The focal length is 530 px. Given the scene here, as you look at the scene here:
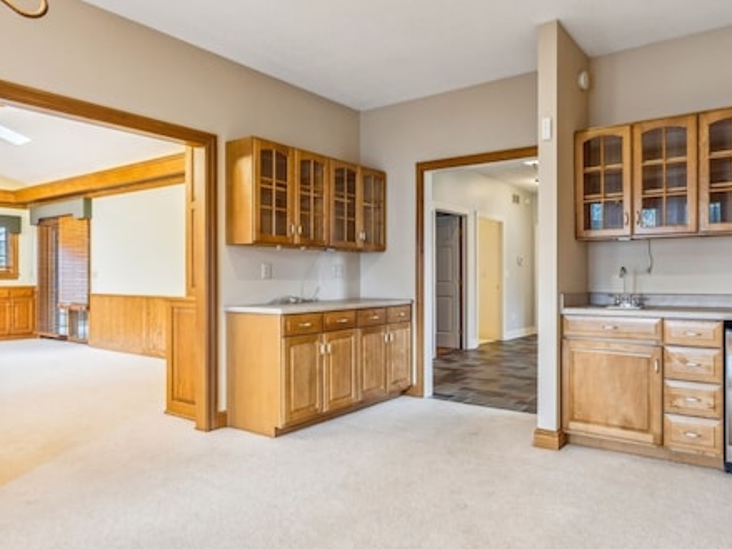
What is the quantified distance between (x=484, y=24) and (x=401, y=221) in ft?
6.58

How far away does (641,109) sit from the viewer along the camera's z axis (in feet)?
12.1

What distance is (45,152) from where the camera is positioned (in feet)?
26.6

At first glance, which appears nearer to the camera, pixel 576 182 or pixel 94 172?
pixel 576 182

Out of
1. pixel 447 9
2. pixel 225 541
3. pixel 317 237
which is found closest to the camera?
pixel 225 541

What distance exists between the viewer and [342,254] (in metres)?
5.21

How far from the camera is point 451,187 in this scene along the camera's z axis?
284 inches

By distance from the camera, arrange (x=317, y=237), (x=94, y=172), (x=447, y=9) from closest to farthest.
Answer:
(x=447, y=9)
(x=317, y=237)
(x=94, y=172)

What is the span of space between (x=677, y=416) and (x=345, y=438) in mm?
2151

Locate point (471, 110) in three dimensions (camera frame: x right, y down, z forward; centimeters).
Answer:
(93, -143, 460)

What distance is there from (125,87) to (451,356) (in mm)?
5021

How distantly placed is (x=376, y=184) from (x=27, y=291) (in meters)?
7.98

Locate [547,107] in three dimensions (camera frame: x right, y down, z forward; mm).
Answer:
(1209, -1103, 3416)

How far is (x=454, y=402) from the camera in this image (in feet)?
15.2

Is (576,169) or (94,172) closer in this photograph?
(576,169)

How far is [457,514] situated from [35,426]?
3397mm

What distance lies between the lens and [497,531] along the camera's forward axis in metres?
2.25

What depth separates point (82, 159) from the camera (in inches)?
317

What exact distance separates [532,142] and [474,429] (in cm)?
232

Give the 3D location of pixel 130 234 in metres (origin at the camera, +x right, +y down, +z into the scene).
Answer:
(-3.42, -0.58, 8.25)

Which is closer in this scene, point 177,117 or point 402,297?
point 177,117

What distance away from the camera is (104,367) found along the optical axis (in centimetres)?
692

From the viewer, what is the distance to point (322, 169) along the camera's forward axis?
15.0 ft
